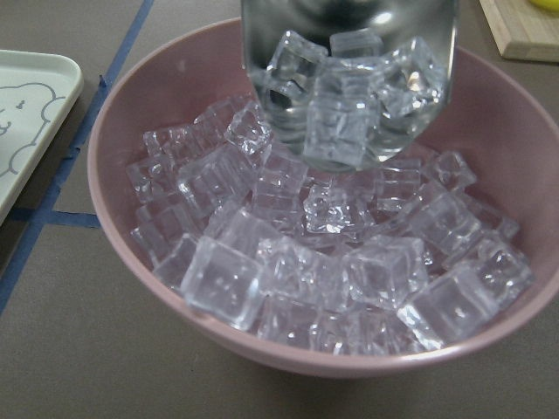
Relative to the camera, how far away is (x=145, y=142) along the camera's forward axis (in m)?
0.203

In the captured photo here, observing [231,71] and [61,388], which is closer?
[61,388]

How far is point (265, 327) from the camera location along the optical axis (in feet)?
0.484

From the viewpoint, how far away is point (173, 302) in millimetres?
139

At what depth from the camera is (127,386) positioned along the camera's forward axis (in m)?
0.205

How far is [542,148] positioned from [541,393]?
0.127 metres

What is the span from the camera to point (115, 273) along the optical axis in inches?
9.40

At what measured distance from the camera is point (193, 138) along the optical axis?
0.219 meters

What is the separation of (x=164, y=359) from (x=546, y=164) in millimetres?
208

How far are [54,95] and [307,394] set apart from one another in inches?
11.40

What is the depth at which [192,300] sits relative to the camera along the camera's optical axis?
0.461ft

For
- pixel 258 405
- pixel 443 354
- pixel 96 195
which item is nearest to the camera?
pixel 443 354

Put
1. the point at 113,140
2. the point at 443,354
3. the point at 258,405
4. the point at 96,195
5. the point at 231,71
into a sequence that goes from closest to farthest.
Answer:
the point at 443,354
the point at 96,195
the point at 113,140
the point at 258,405
the point at 231,71

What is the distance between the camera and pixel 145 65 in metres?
0.194

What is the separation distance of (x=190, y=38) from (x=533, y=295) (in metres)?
0.193

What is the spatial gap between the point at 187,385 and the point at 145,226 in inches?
3.40

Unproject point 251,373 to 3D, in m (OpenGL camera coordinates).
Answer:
(-0.015, -0.083, -0.210)

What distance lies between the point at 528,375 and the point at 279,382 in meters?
0.133

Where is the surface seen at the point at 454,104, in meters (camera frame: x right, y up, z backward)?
(0.096, 0.059, -0.223)

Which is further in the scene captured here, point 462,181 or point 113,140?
point 462,181

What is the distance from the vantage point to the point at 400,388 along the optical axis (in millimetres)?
209

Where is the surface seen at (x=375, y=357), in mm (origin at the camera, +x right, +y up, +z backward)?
(29, -44, -122)

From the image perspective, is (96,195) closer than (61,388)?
Yes
